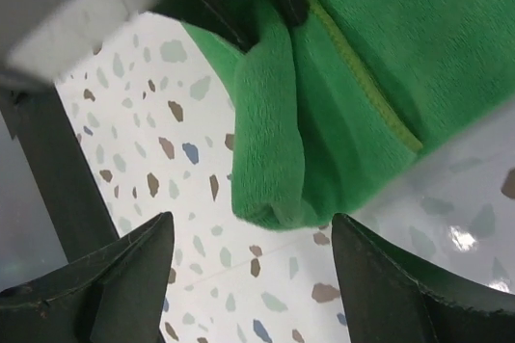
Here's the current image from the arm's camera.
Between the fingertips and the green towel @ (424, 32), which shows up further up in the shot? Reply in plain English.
The green towel @ (424, 32) is further up in the shot.
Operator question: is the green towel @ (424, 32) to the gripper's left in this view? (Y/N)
N.
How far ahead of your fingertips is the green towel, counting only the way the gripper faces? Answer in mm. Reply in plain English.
Estimated 66 mm.
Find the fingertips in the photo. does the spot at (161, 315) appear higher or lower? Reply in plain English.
The spot at (161, 315) is lower in the photo.
